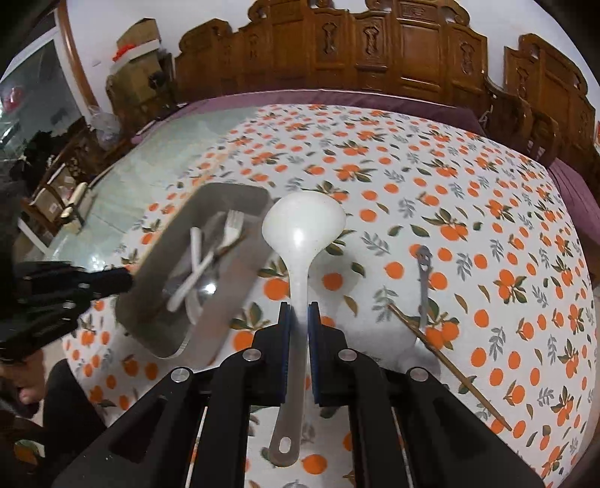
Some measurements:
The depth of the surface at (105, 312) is twenty-five centimetres.
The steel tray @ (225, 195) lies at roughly twenty-nine centimetres from the camera.
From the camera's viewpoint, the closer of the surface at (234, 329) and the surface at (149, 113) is the surface at (234, 329).
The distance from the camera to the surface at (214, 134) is fifty-three centimetres.
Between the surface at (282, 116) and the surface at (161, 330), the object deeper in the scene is the surface at (282, 116).
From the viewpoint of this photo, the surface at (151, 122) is one hundred twenty-one centimetres away.
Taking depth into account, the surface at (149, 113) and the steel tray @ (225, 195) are one hundred seventy-three centimetres apart.
